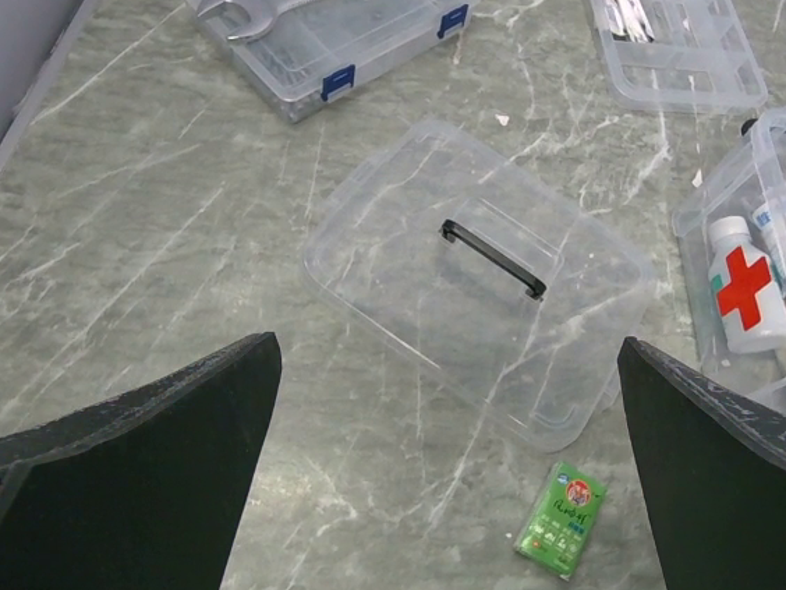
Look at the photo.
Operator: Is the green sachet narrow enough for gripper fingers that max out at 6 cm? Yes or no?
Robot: yes
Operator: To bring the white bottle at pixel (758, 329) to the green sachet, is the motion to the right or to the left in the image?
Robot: left
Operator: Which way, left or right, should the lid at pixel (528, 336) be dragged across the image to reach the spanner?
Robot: left
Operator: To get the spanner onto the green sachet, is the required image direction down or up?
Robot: down
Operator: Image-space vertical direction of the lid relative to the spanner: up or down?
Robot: down
